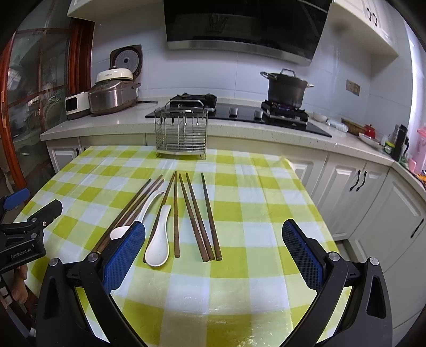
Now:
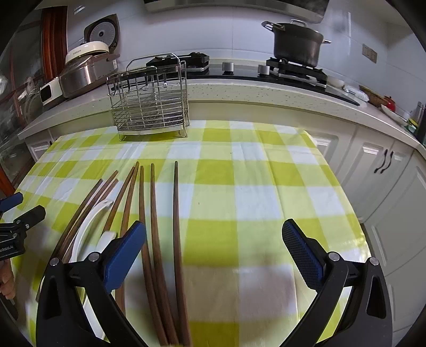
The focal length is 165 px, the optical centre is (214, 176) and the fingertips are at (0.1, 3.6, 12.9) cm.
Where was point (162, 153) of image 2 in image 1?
[191, 168]
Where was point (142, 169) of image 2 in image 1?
[180, 175]
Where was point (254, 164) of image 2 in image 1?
[249, 177]
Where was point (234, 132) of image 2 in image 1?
[236, 158]
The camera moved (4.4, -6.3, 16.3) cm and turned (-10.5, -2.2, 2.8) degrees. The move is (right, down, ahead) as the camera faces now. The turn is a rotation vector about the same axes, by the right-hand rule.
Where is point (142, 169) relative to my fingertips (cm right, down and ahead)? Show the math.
Match in image 1: (180, 175)
Lens distortion: too large to triangulate
Depth ≈ 25.0 cm
Right of the camera ≈ -11.6 cm
Down from the camera ≈ -1.1 cm
From the fingertips = (right, down, depth) - fingertips = (-11.6, -1.1, 25.0) - (0.1, 3.6, 12.9) = (-11.7, -4.7, 12.1) cm
Between the fingers? no
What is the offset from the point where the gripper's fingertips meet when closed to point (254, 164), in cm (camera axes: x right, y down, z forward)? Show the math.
Match in image 1: (249, 177)
Lens distortion: small
With the camera's turn undone = (249, 177) rotated by (10.5, 2.2, -2.8) degrees = (256, 144)
Shift in y = 144 - 164 = -20 px
Pixels from centre = 144 - 176 = -32 px
Depth = (focal length × move down - pixels from centre × move ahead) / shift = (165 × (-6.3) - (-32) × 16.3) / (-20) = (-1039.5 - (-521.6)) / (-20) = -517.9 / (-20) = 25.9 cm
Right of the camera ≈ 6.5 cm
Down from the camera ≈ -1.9 cm
From the fingertips = (right, down, depth) - fingertips = (6.5, -1.9, 25.9) - (0.1, 3.6, 12.9) = (6.4, -5.5, 13.0) cm
Between the fingers? no
